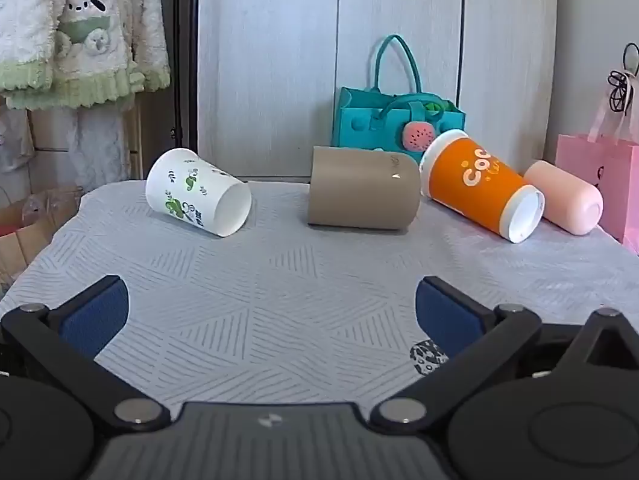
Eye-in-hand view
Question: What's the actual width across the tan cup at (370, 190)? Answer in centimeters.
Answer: Probably around 7.3 centimeters.

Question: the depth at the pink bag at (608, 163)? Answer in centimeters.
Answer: 83.9 centimeters or so.

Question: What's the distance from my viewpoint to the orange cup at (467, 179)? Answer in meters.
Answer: It's about 0.439 meters away.

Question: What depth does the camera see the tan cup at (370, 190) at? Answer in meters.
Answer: Estimated at 0.403 meters.

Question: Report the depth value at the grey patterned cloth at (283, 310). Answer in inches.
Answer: 11.7 inches or so.

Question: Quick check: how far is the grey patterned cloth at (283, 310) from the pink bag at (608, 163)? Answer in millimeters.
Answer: About 972 millimeters apart.

